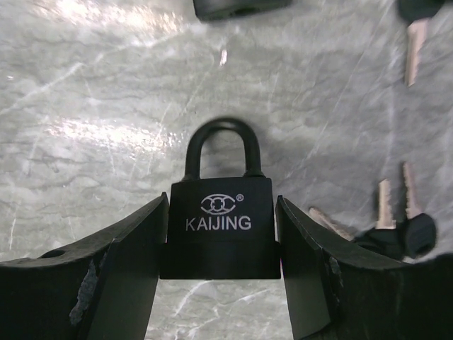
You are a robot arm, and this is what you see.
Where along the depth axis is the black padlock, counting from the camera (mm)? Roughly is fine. 121 mm
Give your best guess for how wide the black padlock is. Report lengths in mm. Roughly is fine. 49 mm
